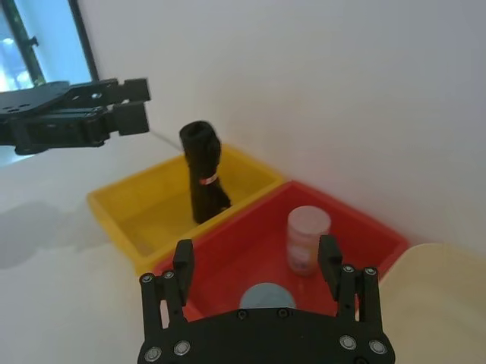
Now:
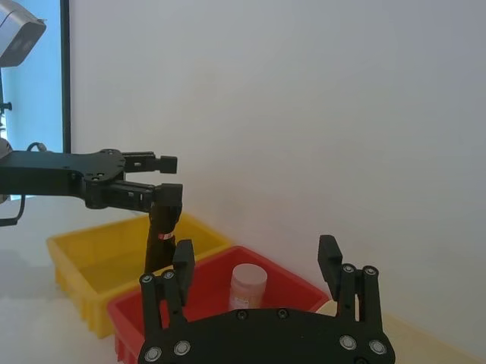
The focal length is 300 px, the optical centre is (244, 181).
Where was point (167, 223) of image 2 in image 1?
[206, 166]
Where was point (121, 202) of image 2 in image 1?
moved
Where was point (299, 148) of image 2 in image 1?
[368, 51]
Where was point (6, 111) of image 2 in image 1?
[34, 47]
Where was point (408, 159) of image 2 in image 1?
out of view
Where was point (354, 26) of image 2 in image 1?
out of view
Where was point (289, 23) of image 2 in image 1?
out of view
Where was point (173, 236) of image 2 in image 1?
[217, 179]
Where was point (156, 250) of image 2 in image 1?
[200, 196]
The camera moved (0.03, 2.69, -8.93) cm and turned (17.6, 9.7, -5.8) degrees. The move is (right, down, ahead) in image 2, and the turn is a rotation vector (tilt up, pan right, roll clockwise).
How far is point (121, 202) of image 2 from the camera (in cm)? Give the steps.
Same point in image 1: it moved, so can't triangulate
Depth ≈ 24.9 cm
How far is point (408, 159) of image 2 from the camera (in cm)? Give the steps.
Same point in image 1: out of view, so can't triangulate
Depth ≈ 35.0 cm
